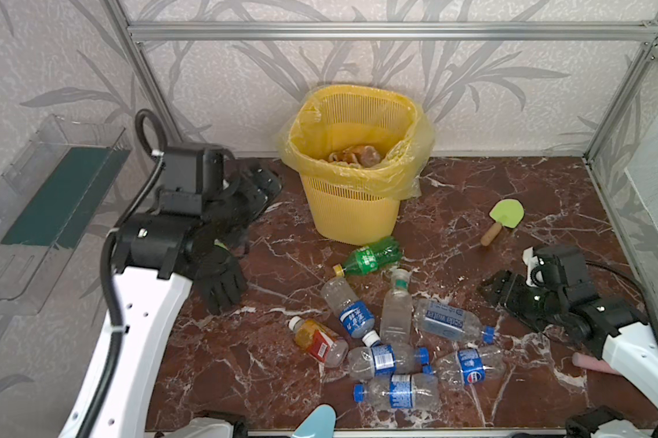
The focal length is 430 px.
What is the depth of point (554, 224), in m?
1.09
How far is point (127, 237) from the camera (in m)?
0.44
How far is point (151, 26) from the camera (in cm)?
96.0
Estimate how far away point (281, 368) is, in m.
0.86
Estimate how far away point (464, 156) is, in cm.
125.6
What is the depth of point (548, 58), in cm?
106.2
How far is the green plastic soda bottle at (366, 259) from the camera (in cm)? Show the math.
Endpoints: (332, 272), (401, 246)
Actual size ≈ 16.9 cm
Size in pixels = √((401 - 332)² + (272 - 246)²) = 74 px
Distance = focal length · actual size / size in pixels = 430 · 16.9 / 74 = 98.2 cm
